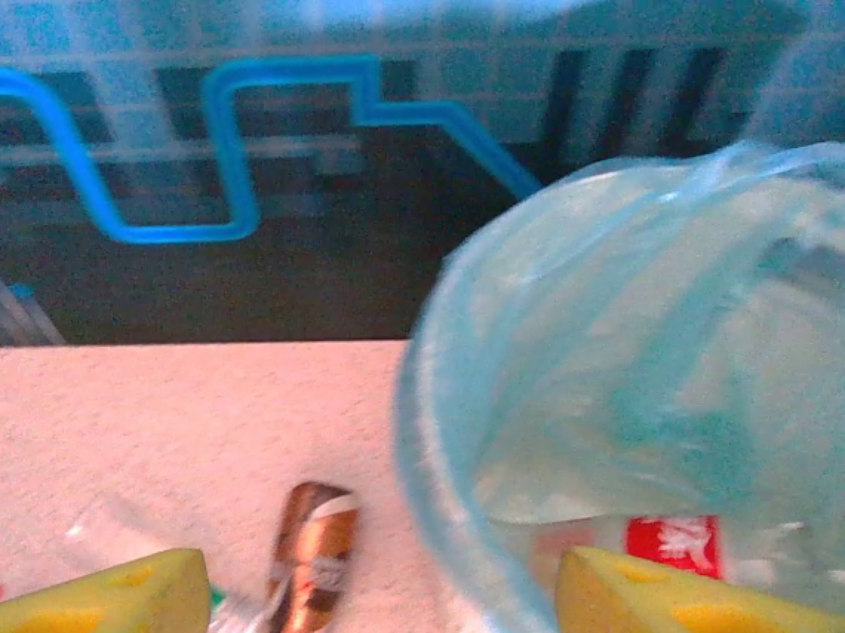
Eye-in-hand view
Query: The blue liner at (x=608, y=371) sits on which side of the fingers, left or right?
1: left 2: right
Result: 2
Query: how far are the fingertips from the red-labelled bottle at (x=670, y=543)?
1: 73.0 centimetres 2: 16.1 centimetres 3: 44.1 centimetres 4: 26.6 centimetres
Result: 4
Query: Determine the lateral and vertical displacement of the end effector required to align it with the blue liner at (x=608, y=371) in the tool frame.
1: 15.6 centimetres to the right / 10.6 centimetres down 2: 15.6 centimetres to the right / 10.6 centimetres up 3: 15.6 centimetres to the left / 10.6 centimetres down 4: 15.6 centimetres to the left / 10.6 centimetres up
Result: 1
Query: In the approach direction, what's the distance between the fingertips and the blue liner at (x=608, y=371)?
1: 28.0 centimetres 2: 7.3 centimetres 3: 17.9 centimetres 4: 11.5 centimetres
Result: 1
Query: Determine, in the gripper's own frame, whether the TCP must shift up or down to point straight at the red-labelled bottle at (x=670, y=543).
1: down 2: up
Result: 1
